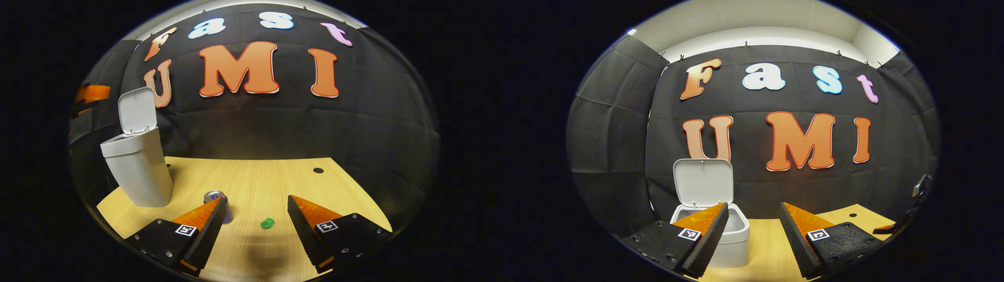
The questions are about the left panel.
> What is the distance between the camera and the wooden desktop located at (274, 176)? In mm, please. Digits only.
476
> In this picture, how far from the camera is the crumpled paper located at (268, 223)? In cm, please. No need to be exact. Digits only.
25
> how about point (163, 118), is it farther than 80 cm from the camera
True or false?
False
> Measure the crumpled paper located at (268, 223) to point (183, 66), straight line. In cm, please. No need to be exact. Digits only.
77
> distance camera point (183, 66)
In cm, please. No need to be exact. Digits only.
43
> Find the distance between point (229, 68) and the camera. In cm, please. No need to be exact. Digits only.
43
